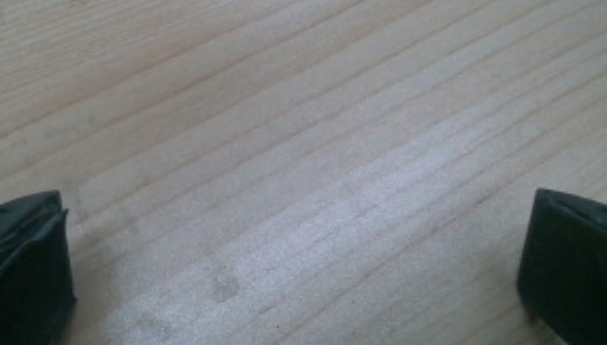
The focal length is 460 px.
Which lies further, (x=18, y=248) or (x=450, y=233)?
(x=450, y=233)

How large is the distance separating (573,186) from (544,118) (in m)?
0.019

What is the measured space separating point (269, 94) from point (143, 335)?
0.213ft

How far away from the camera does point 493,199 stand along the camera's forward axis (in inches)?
4.42

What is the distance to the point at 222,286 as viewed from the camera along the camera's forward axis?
95mm

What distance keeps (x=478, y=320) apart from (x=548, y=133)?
53 mm

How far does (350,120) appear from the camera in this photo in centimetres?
11.8

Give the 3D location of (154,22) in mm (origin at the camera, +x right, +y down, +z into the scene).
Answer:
(-42, -42, 126)

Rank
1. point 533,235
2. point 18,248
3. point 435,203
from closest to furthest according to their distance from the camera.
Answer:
point 18,248
point 533,235
point 435,203

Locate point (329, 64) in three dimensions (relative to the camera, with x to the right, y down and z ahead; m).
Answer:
(0.006, -0.029, 0.125)

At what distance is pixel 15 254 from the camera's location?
63mm

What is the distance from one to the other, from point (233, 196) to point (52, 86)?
5.7cm

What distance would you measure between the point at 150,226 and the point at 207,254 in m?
0.015

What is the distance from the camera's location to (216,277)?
0.315 ft

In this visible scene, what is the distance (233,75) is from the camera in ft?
0.394

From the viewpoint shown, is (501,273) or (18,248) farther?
(501,273)

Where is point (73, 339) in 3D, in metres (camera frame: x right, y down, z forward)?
(-0.046, 0.034, 0.087)

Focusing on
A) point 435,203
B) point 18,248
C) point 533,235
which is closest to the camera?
point 18,248

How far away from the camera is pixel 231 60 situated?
0.122 m

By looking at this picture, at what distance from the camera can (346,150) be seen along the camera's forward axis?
0.373 feet

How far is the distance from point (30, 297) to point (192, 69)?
7.2 centimetres

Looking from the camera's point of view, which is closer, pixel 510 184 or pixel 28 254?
pixel 28 254

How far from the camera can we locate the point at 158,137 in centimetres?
10.9
